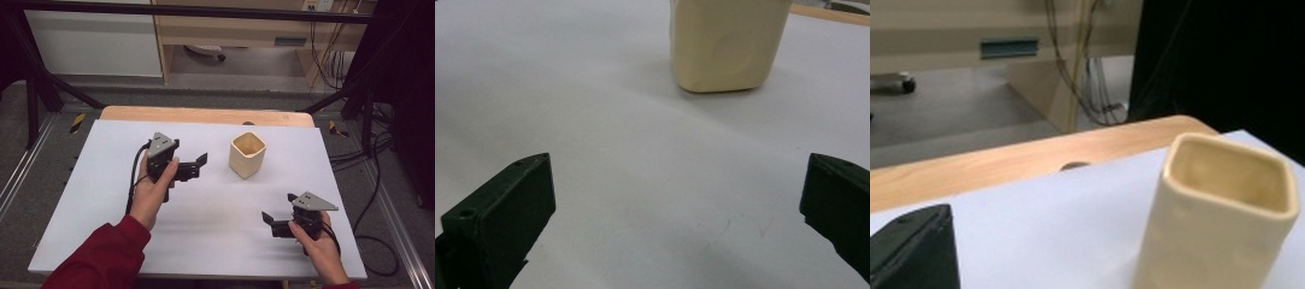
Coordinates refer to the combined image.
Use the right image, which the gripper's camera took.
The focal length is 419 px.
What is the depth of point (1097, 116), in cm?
188.4
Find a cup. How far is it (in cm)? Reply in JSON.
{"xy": [1217, 232], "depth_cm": 24.3}
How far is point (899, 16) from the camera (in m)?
1.207
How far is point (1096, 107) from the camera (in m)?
1.858
